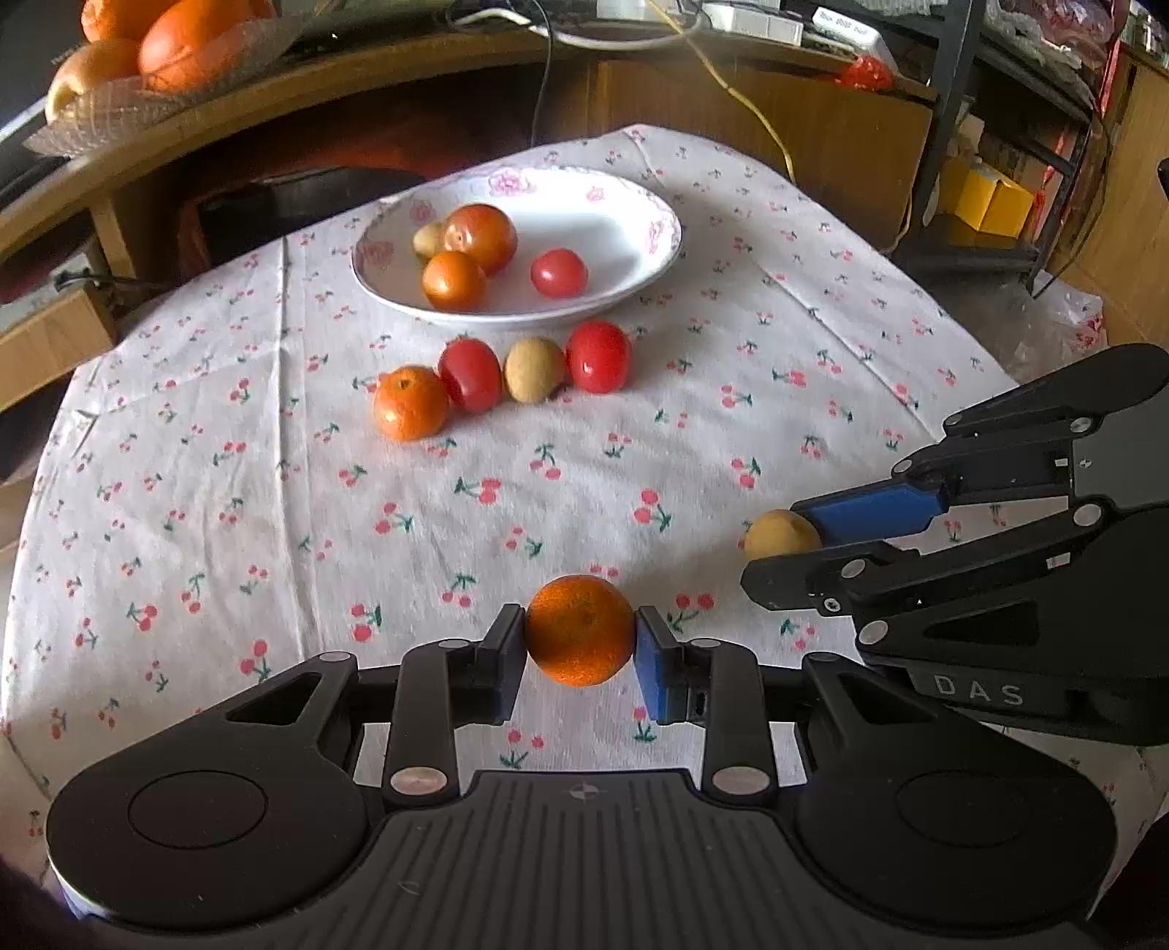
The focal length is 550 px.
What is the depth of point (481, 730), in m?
0.158
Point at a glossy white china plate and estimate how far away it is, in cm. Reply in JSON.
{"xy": [636, 196], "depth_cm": 30.2}
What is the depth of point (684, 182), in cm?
37.1
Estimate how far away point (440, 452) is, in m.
0.222
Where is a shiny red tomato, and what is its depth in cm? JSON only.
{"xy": [558, 272], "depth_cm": 25.8}
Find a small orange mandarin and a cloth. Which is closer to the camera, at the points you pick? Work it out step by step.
Small orange mandarin: pixel (580, 630), depth ≈ 14.1 cm
Cloth: pixel (218, 454), depth ≈ 21.9 cm
Comparison: 14.1 < 21.9
Closer to the camera: small orange mandarin
